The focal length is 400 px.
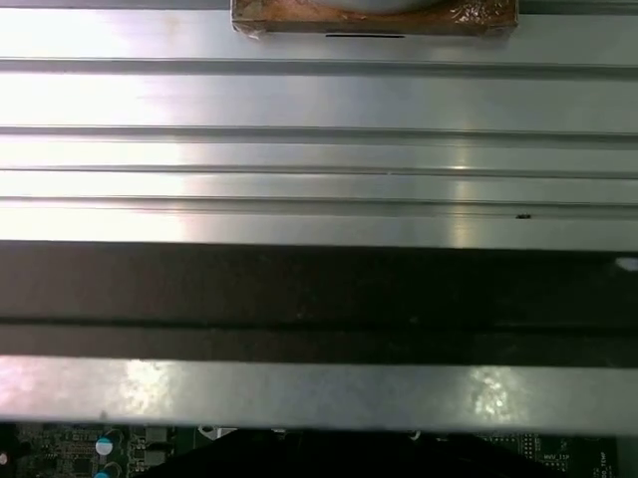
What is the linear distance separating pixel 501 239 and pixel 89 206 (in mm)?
235

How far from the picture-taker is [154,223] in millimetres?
224

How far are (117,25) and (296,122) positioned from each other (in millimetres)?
119

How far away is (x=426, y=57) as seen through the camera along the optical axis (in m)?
0.222

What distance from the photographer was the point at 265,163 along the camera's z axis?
22.4 cm

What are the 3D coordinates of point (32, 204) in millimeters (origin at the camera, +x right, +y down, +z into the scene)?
(-164, -22, 225)

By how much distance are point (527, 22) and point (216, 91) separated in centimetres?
18.2

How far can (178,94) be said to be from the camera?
224 millimetres

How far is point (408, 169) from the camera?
0.224 meters

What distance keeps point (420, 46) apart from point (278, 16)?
3.18 inches

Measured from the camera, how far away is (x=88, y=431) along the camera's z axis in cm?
18.4

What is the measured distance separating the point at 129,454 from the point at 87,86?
0.651 feet

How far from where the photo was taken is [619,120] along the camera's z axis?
0.729ft

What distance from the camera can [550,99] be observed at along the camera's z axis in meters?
0.222

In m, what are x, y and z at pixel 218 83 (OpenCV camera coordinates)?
(-0.056, -0.091, 0.224)

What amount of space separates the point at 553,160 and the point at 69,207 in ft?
0.911

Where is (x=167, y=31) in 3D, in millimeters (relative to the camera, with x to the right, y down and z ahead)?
(-86, -122, 225)

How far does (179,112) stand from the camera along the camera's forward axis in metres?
0.223
